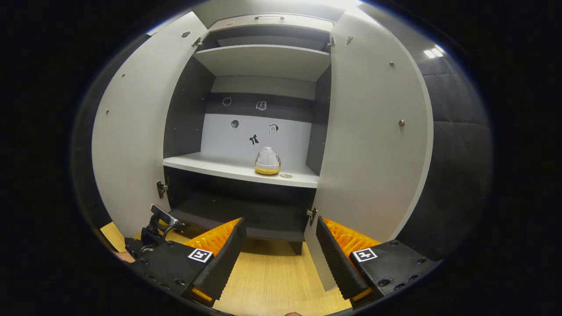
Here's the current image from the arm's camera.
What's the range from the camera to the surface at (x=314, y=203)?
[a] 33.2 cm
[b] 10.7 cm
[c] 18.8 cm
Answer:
a
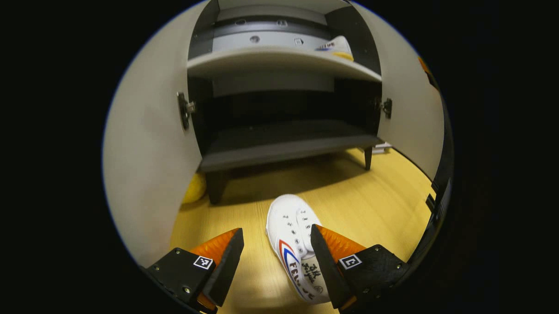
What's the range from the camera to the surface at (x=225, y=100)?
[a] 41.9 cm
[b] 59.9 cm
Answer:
a
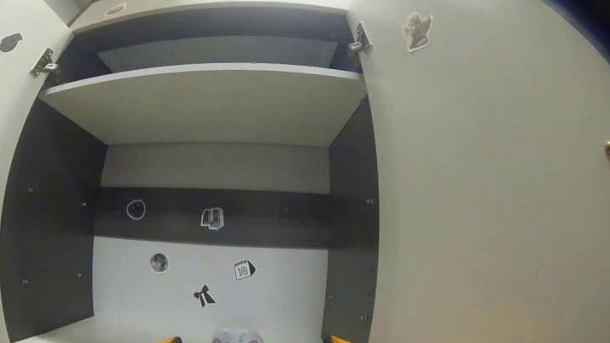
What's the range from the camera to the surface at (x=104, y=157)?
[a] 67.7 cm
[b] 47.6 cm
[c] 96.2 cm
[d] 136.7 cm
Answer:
b
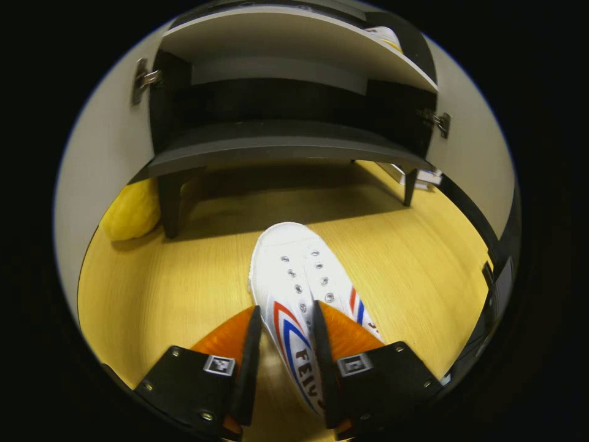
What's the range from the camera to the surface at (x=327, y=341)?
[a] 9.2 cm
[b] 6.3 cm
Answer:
a
